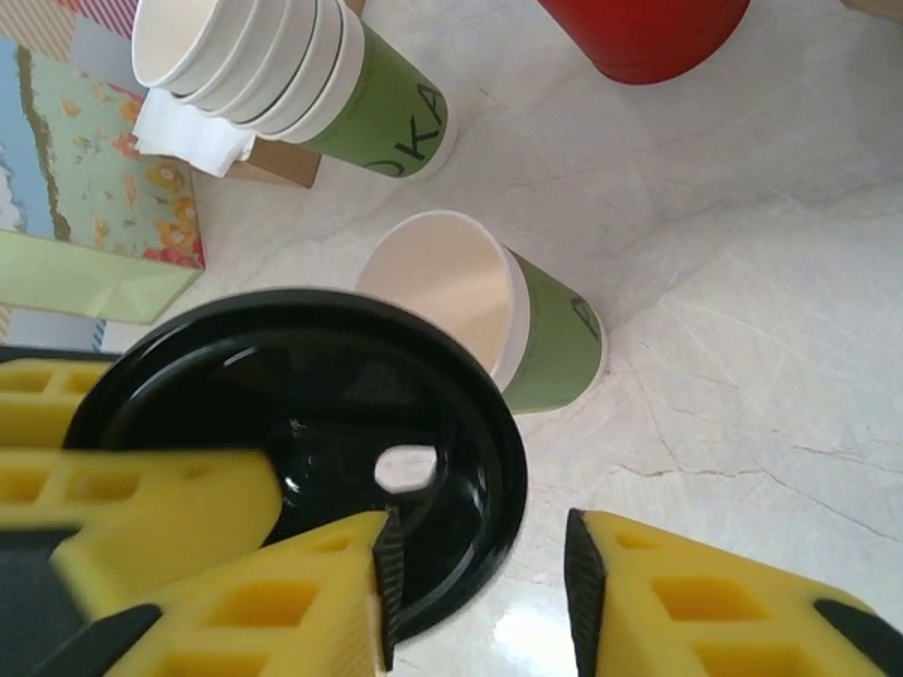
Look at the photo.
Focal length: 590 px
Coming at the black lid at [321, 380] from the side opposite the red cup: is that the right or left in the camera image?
left
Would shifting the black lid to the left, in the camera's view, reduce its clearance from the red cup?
no
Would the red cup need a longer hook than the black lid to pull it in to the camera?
yes
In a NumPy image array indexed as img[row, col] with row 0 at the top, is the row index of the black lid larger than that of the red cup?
yes
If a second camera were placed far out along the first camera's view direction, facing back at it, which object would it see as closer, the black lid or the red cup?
the red cup
